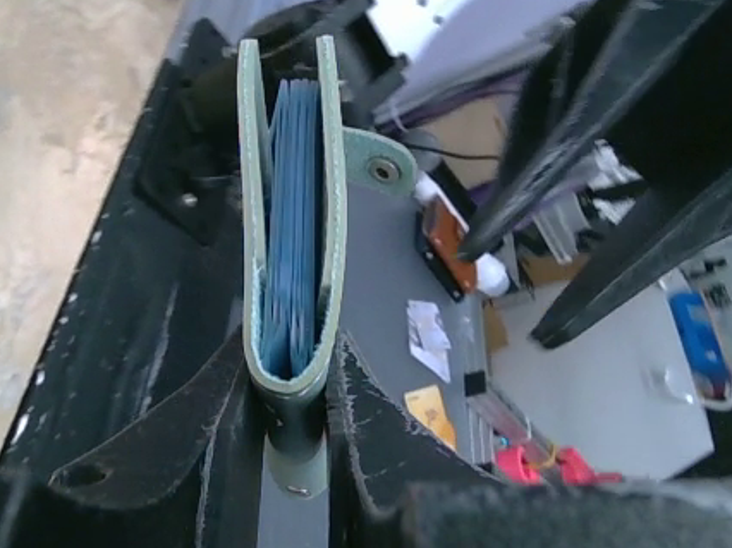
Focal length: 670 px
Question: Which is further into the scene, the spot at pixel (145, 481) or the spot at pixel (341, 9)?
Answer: spot at pixel (341, 9)

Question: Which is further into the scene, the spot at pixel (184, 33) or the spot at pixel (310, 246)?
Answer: spot at pixel (184, 33)

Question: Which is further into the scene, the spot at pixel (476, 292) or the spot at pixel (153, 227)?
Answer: spot at pixel (476, 292)

